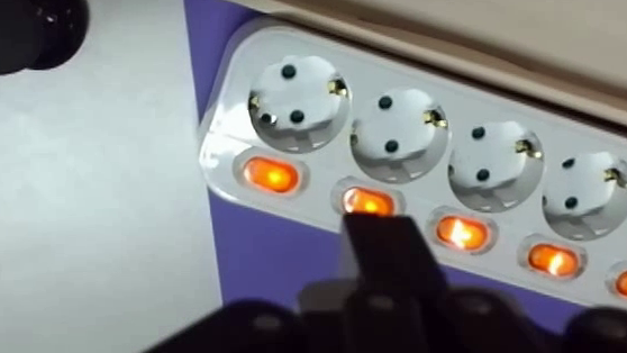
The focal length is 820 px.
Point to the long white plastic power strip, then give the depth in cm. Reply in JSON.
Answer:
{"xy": [529, 218], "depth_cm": 34.6}

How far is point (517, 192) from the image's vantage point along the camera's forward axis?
0.349 metres

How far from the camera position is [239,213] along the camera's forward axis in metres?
0.371

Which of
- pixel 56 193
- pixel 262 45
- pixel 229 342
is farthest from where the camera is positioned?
pixel 56 193

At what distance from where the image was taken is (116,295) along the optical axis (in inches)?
14.84

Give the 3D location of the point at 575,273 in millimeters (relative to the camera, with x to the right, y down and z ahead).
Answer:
(110, 41, 360)

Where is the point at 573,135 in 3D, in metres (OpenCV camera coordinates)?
(0.104, -0.017, 0.344)

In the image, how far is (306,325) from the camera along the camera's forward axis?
0.424ft

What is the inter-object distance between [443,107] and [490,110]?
0.062ft

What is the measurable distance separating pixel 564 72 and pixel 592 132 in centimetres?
3.7

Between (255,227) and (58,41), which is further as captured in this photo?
(255,227)

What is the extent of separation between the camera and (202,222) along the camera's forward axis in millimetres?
372

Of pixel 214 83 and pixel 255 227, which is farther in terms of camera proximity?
pixel 255 227

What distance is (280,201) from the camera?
13.10 inches

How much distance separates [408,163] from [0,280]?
0.626 feet

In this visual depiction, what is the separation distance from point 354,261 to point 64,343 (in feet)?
0.880

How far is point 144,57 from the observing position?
1.129 feet

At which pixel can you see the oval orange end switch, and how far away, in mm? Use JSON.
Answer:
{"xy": [270, 174], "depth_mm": 328}

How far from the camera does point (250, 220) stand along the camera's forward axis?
1.224 ft
